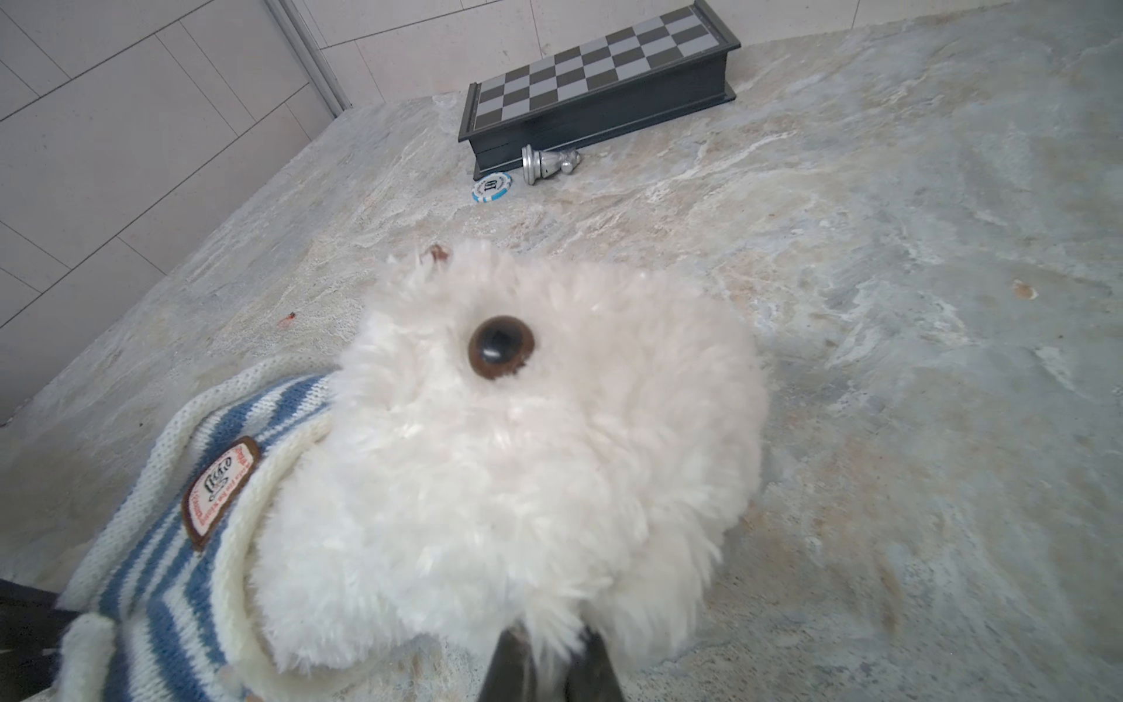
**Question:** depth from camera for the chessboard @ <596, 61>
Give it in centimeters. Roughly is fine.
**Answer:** About 38 cm

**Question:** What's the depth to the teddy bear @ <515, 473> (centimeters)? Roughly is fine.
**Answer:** About 8 cm

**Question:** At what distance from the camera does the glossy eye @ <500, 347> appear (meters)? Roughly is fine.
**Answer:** About 0.09 m

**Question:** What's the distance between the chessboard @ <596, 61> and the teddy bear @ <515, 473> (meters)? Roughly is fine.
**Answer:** About 0.43 m

